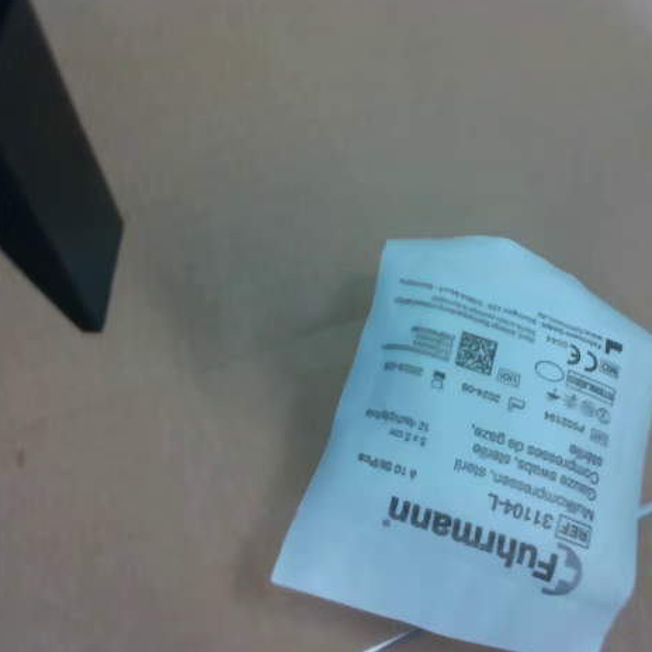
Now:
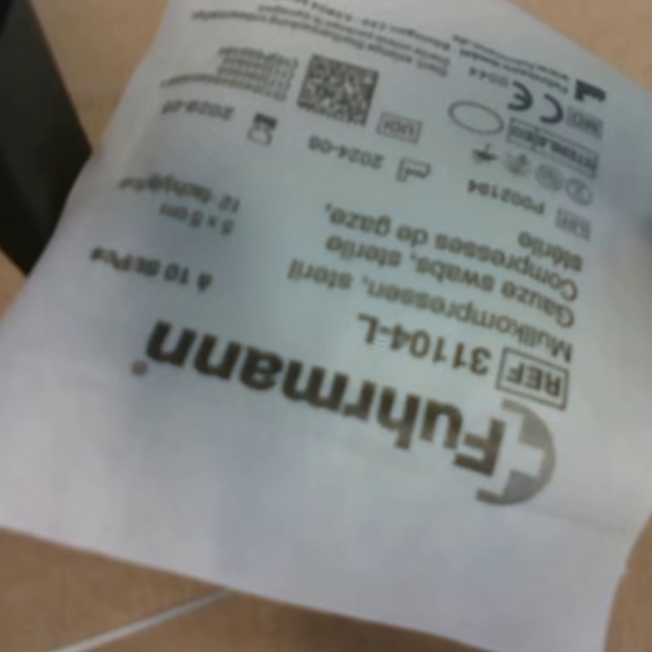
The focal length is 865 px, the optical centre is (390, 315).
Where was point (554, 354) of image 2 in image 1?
[584, 517]
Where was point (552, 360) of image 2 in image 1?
[583, 521]
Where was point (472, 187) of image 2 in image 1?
[546, 416]
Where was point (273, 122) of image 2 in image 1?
[443, 375]
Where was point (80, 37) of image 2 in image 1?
[306, 270]
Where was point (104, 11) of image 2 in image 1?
[317, 250]
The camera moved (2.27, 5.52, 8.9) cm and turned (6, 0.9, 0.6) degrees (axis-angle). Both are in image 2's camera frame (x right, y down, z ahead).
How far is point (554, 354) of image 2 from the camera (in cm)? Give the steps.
Same point in image 1: (584, 517)
Lens distortion: small
Corrected for the turn = (584, 517) rotated by (-6, -0.9, -0.6) degrees = (578, 612)
Parallax in y = 612 − 354 = 258 px
Pixels from centre = 612 − 315 = 297 px
Depth = (focal length × move down − pixels from centre × move ahead) ÷ parallax = (865 × 5.52 − 297 × 8.9) ÷ 258 = (4774.8 − 2643.3) ÷ 258 = 2131.5 ÷ 258 = 8.3 cm
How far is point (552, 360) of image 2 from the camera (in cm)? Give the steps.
Same point in image 1: (583, 521)
Lens distortion: small
Corrected for the turn = (583, 521) rotated by (-6, -0.9, -0.6) degrees = (577, 617)
Parallax in y = 617 − 360 = 257 px
Pixels from centre = 617 − 315 = 302 px
Depth = (focal length × move down − pixels from centre × move ahead) ÷ parallax = (865 × 5.52 − 302 × 8.9) ÷ 257 = (4774.8 − 2687.8) ÷ 257 = 2087 ÷ 257 = 8.1 cm
